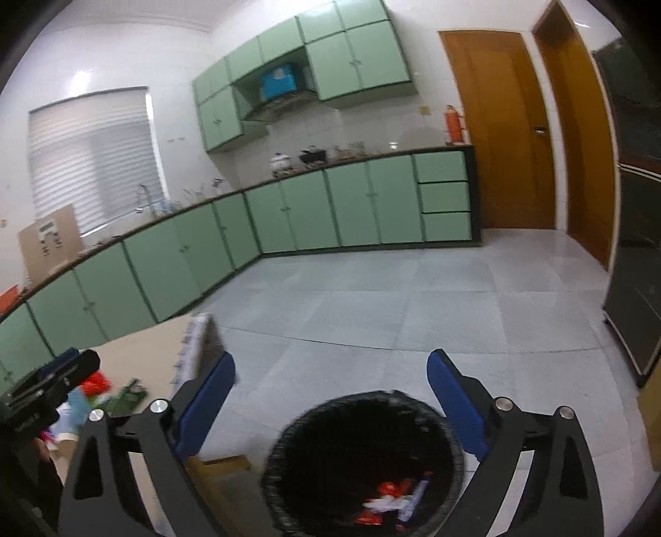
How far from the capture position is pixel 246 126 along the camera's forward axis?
7.285 ft

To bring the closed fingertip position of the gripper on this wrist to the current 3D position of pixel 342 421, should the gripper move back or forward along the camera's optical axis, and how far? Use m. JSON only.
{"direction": "forward", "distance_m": 0.339}

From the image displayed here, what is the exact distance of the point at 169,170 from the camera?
6.850 ft

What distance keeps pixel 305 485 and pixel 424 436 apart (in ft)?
0.849

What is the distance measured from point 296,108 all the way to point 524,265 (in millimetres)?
2537

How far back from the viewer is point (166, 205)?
2115mm

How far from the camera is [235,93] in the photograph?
2.022 meters

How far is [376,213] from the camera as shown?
1.979m

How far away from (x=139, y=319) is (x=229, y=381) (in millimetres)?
1917

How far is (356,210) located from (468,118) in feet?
4.635

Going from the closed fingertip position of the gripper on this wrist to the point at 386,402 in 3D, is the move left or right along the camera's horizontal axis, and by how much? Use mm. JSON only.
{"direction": "right", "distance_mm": 107}

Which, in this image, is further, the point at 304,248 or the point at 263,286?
the point at 304,248

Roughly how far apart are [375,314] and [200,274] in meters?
1.525

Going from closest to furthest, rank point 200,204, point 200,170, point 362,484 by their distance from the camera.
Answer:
point 362,484, point 200,204, point 200,170

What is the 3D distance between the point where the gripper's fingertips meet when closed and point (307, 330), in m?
1.180

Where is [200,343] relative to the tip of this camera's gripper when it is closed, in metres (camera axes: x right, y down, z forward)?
(-0.239, 0.077, 0.281)

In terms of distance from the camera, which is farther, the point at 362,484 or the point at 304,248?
the point at 304,248

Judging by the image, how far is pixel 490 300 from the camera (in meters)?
1.124

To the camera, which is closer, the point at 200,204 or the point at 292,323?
the point at 292,323

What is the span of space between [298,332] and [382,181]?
1303 millimetres

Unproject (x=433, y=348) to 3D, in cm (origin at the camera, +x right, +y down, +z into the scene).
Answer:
(41.9, 27.3, 95.5)

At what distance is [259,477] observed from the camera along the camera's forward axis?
0.579m

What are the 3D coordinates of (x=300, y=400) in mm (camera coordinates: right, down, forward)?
(-113, 442, 868)

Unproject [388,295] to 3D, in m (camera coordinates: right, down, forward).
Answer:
(0.329, 0.083, 1.420)

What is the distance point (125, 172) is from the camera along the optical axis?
163.7 cm

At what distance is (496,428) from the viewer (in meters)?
0.059

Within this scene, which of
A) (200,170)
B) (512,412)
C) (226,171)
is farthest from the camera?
(226,171)
